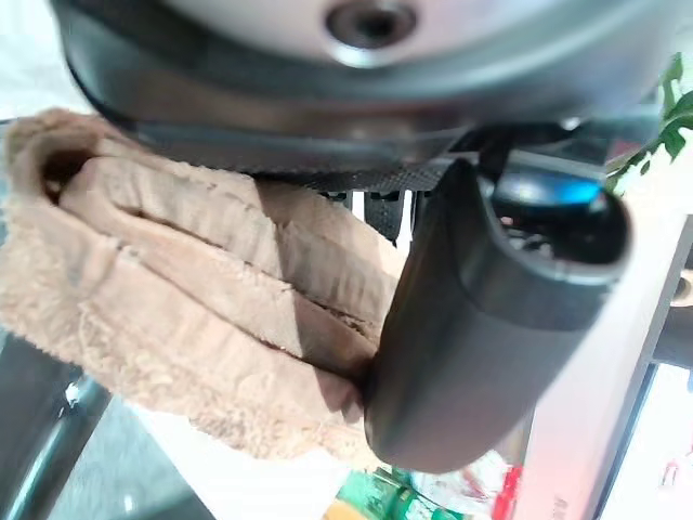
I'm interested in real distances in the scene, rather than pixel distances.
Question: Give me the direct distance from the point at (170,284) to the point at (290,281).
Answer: 3 centimeters

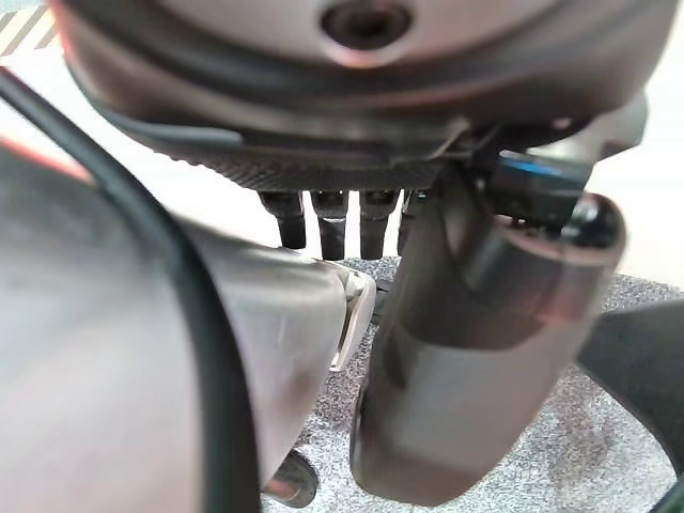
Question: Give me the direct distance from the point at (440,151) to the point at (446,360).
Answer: 4 centimeters

